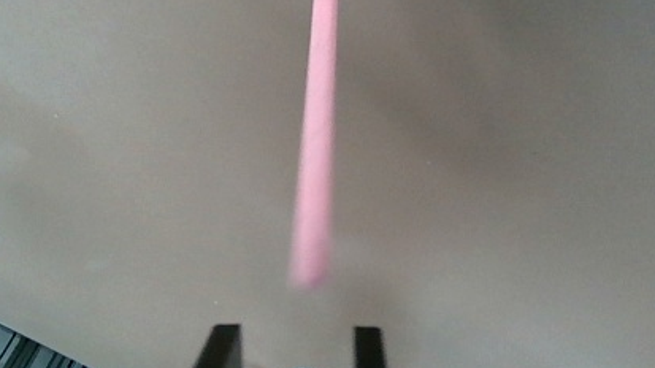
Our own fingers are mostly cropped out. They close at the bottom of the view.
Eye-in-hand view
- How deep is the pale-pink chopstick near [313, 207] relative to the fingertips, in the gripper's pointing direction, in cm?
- About 1.3 cm
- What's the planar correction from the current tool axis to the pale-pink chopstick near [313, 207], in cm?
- 0.3 cm to the right, 4.0 cm up
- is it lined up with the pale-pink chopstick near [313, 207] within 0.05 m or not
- Yes
